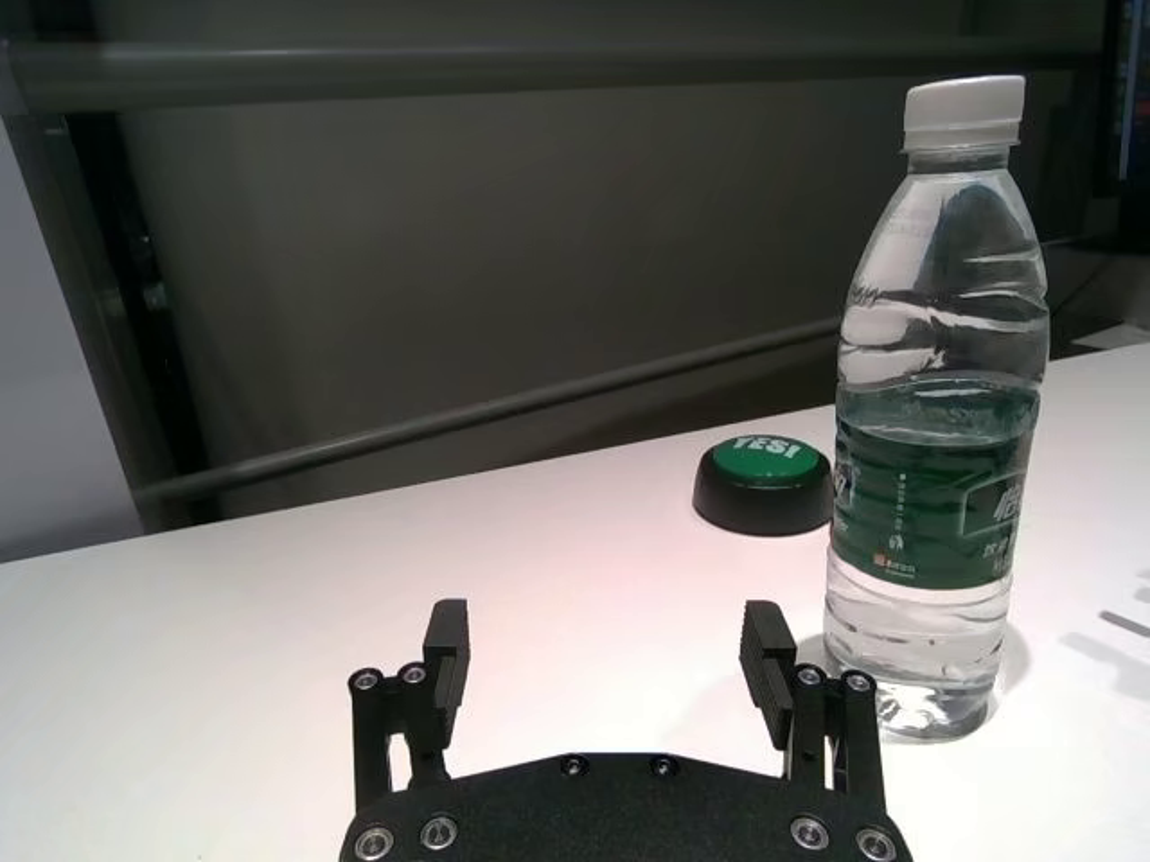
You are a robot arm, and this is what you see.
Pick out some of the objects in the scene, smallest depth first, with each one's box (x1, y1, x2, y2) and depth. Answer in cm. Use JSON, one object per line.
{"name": "clear plastic water bottle", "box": [825, 77, 1049, 738], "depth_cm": 21.5}
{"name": "green and black button", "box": [694, 435, 832, 535], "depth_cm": 39.8}

